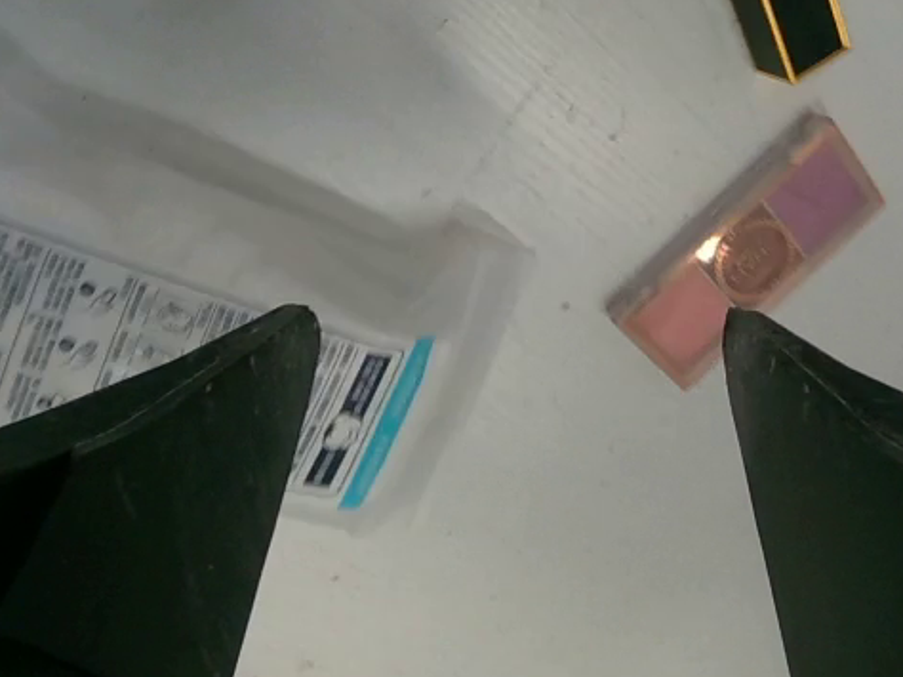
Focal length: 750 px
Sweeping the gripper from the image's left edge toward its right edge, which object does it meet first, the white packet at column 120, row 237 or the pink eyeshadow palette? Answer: the white packet
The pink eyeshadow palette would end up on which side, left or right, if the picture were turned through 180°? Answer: left
